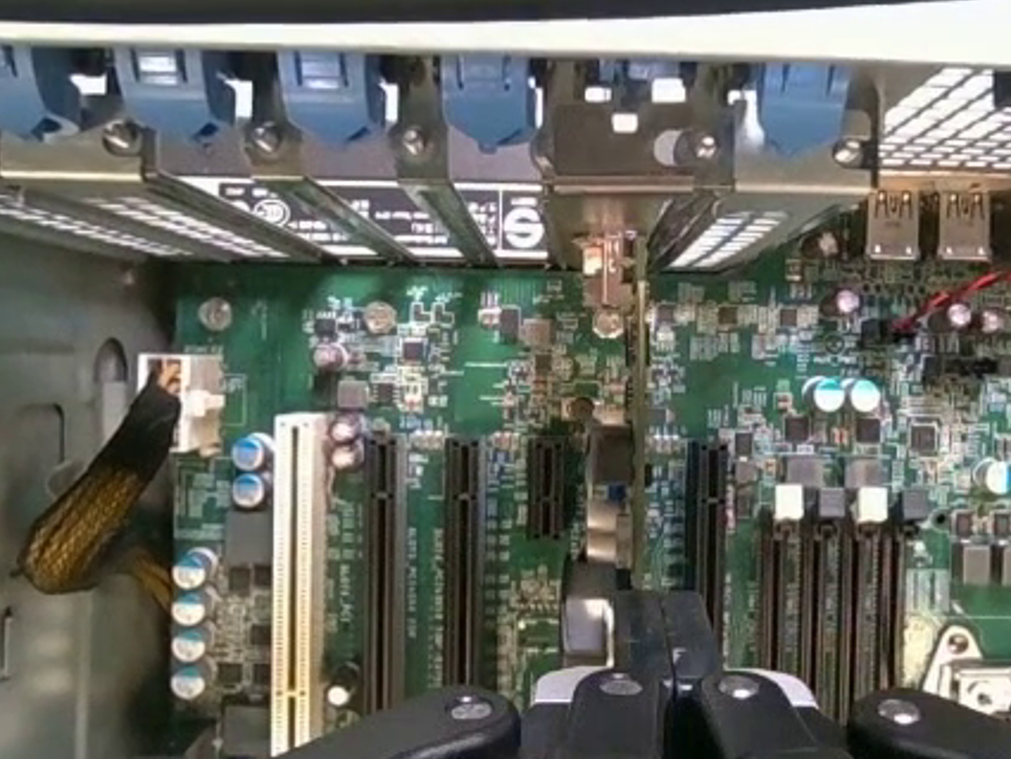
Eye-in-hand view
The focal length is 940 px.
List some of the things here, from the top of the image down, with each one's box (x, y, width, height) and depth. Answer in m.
blue plastic latch: [114, 48, 122, 95]; 0.118 m
blue plastic latch: [276, 50, 109, 95]; 0.119 m
blue plastic latch: [440, 55, 95, 97]; 0.119 m
blue plastic latch: [754, 64, 95, 93]; 0.122 m
white PCI slot: [271, 414, 57, 340]; 0.229 m
black memory slot: [364, 433, 43, 278]; 0.234 m
black memory slot: [526, 435, 43, 105]; 0.237 m
black memory slot: [442, 438, 43, 247]; 0.236 m
black memory slot: [685, 440, 45, 207]; 0.236 m
black memory slot: [756, 509, 31, 162]; 0.240 m
black memory slot: [797, 521, 40, 176]; 0.232 m
black memory slot: [778, 523, 26, 153]; 0.239 m

